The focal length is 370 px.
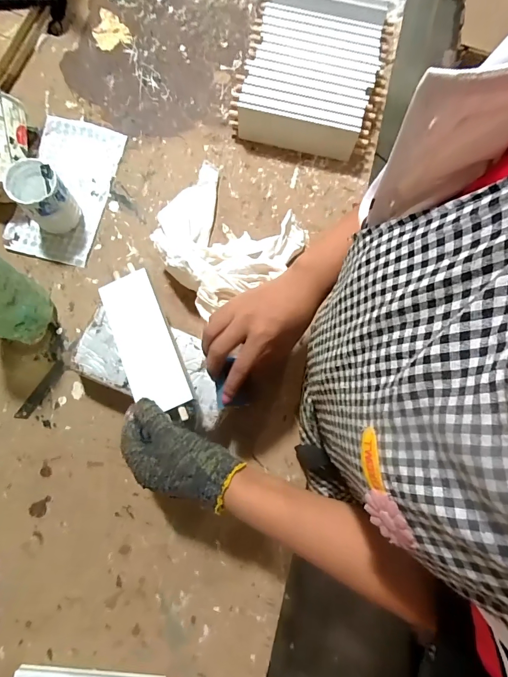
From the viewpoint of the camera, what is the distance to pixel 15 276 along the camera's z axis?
0.435m

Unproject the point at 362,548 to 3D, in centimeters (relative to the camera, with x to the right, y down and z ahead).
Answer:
(9.9, 19.3, 33.9)

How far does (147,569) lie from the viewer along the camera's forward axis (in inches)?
18.57

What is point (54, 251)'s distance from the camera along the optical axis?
1.824ft

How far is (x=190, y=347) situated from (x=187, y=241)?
0.518 feet

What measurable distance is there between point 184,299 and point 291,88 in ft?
1.131

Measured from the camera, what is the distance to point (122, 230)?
0.568 meters

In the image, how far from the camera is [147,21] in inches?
26.02

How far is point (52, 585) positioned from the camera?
0.463m

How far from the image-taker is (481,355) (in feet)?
0.615

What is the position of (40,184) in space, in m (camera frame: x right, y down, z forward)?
(-0.296, -0.212, 0.522)

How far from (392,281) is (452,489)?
13.1 centimetres

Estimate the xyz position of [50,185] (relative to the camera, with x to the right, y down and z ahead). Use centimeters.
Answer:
(-27.3, -20.4, 50.5)

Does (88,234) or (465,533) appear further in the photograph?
(88,234)

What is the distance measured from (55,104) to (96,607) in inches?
29.30

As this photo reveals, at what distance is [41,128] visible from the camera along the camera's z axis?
60.5 cm

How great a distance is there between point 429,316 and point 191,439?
0.842 feet

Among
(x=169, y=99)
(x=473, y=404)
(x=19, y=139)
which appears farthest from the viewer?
(x=169, y=99)

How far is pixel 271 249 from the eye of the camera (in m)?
0.545

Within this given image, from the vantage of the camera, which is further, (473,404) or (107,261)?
(107,261)

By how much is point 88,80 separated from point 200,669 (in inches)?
34.62

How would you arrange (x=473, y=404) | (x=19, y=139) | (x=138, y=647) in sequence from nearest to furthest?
(x=473, y=404) < (x=138, y=647) < (x=19, y=139)

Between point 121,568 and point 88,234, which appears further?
point 88,234
